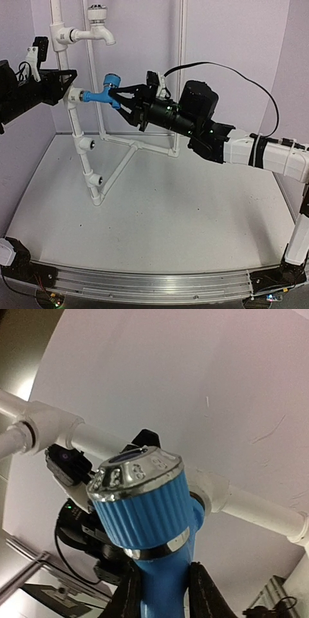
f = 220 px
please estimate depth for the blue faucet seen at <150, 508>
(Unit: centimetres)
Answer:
6.7 cm
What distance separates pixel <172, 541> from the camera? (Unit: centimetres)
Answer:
7.3 cm
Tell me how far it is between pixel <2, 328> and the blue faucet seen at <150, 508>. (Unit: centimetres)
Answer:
152.3 cm
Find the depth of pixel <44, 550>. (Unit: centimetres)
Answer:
65.5 cm
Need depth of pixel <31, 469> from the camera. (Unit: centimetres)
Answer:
61.6 cm
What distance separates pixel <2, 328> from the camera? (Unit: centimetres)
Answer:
95.2 cm
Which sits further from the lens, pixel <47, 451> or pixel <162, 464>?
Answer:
Pixel <47, 451>
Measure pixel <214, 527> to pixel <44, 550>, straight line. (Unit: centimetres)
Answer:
55.9 cm
